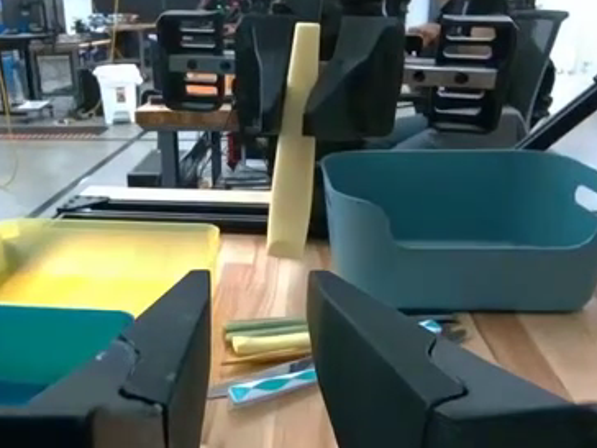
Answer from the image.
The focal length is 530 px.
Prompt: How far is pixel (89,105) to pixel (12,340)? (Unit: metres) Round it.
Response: 5.44 metres

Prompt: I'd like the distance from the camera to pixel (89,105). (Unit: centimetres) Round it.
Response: 529 centimetres

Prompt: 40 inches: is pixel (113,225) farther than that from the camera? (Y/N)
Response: N

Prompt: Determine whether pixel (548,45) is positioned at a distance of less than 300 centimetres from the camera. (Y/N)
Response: Y

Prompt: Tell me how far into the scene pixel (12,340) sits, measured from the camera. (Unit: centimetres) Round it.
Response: 40 centimetres

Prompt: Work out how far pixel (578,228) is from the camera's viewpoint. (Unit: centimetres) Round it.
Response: 61 centimetres

